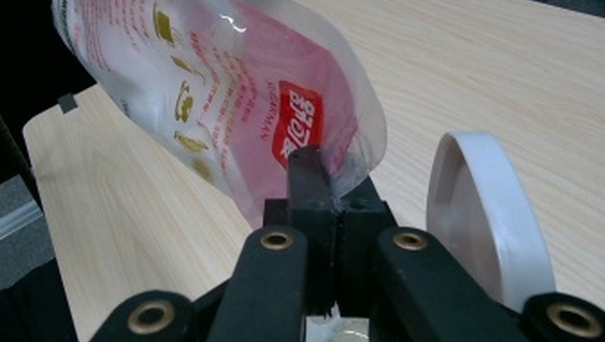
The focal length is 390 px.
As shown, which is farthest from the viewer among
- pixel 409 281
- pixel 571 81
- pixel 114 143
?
pixel 114 143

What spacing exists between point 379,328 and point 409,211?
0.815 ft

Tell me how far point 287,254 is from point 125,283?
11.87 inches

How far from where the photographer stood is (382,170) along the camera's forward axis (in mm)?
351

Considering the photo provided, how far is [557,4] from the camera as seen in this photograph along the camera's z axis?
1501mm

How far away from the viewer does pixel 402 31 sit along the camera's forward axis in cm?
48.8

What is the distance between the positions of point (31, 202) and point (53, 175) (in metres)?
1.040

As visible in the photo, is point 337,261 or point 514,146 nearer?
point 337,261

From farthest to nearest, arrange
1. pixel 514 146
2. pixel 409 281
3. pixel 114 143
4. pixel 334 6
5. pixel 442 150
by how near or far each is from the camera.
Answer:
pixel 334 6 > pixel 114 143 > pixel 514 146 > pixel 442 150 > pixel 409 281

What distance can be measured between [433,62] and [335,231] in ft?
1.326

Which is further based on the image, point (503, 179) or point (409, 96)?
point (409, 96)

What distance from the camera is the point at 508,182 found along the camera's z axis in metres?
0.108

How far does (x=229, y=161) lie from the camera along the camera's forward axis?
16.5cm

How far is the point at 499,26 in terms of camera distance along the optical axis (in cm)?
45.9

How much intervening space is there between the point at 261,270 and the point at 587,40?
489 millimetres

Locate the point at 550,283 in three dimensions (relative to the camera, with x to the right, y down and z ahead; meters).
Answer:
(0.058, 0.026, 0.094)

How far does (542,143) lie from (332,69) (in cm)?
30.7

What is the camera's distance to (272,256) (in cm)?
6.8

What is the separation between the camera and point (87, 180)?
0.412 meters

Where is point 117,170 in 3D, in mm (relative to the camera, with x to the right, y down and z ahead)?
(-200, -1, 415)

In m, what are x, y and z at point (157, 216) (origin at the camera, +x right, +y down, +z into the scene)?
(-0.136, 0.043, 0.362)

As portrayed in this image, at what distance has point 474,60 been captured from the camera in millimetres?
428

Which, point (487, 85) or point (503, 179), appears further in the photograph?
point (487, 85)
